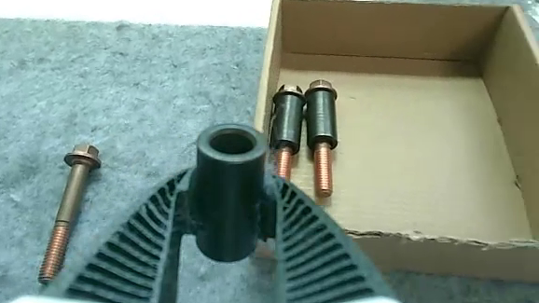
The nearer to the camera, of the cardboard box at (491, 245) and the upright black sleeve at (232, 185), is the upright black sleeve.
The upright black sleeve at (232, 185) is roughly 1.9 centimetres across.
